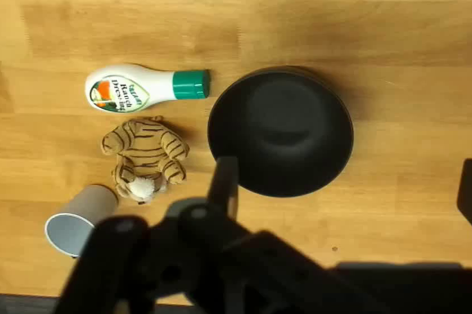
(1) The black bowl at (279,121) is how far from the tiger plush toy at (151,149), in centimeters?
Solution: 16.7 cm
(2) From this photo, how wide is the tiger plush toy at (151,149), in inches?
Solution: 3.6 in
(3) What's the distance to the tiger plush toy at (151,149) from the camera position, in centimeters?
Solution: 52.5 cm
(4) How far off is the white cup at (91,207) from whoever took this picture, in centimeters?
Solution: 57.5 cm
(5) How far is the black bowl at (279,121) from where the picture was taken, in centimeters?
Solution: 53.7 cm
